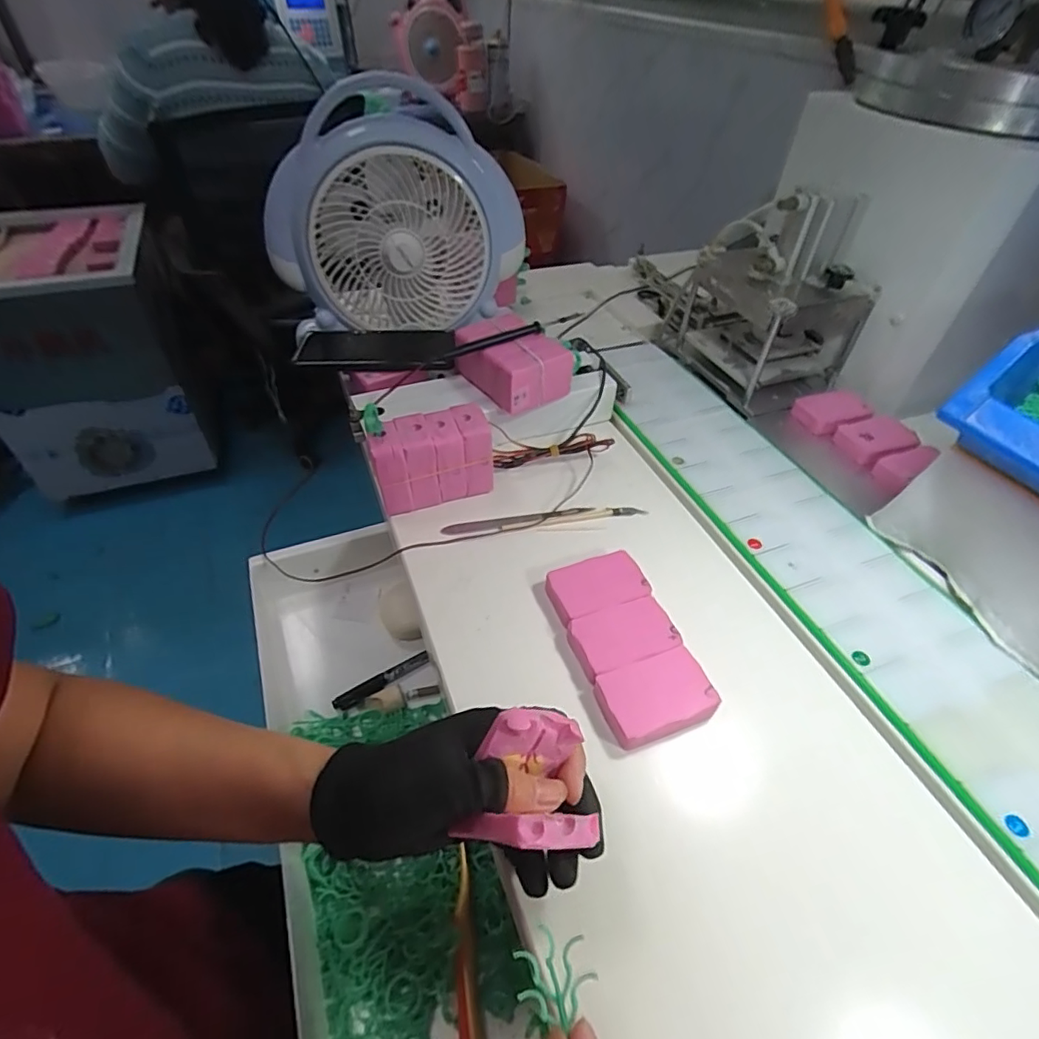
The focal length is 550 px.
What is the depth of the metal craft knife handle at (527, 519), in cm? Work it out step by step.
Edge pixels: (440, 530), (595, 510)
Actual size ≈ 13.5 cm
Size in the image = √((595 - 440)² + (530 - 510)²) = 156 px
Distance = focal length × actual size / size in the image = 550 × 13.5 / 156 = 47.6 cm
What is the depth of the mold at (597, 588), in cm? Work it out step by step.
Edge pixels: (551, 602), (639, 567)
Actual size ≈ 7.3 cm
Size in the image = √((639 - 551)² + (602 - 567)²) = 95 px
Distance = focal length × actual size / size in the image = 550 × 7.3 / 95 = 42.3 cm
